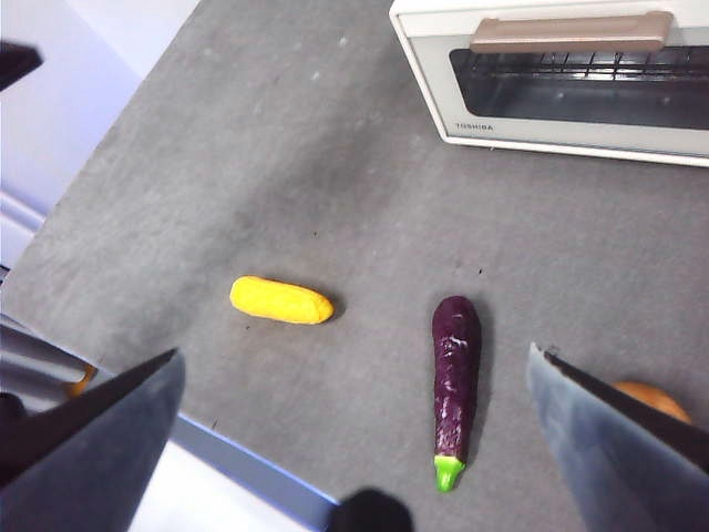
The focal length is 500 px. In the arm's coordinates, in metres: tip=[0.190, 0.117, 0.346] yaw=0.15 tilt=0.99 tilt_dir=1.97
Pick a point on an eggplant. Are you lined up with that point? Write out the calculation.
Eggplant: at (454, 371)
Going straight down, the gripper lands at: (508, 513)
Offset right in the picture ≈ -0.024 m
Offset up in the picture ≈ 0.106 m
Picture right, in the arm's axes = (cos(yaw), sin(yaw)) = (cos(0.15), sin(0.15)) = (0.989, 0.149)
Picture up, in the arm's axes = (-sin(yaw), cos(yaw)) = (-0.149, 0.989)
Move = offset right × picture right + offset up × picture up = -0.024 × (0.989, 0.149) + 0.106 × (-0.149, 0.989) = (-0.040, 0.101) m
Goal = tip + move = (0.190, 0.117) + (-0.040, 0.101) = (0.150, 0.218) m
Distance to move = √((-0.040)² + 0.101²) = 0.109 m
Lined up (within 0.02 m)? 0.109 ≥ 0.02, so no
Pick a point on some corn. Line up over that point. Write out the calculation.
Corn: at (279, 300)
Going straight down, the gripper lands at: (508, 513)
Offset right in the picture ≈ -0.204 m
Offset up in the picture ≈ 0.207 m
Picture right, in the arm's axes = (cos(yaw), sin(yaw)) = (cos(0.15), sin(0.15)) = (0.989, 0.149)
Picture up, in the arm's axes = (-sin(yaw), cos(yaw)) = (-0.149, 0.989)
Move = offset right × picture right + offset up × picture up = -0.204 × (0.989, 0.149) + 0.207 × (-0.149, 0.989) = (-0.233, 0.174) m
Goal = tip + move = (0.190, 0.117) + (-0.233, 0.174) = (-0.043, 0.291) m
Distance to move = √((-0.233)² + 0.174²) = 0.291 m
Lined up already (within 0.02 m)? 0.291 ≥ 0.02, so no
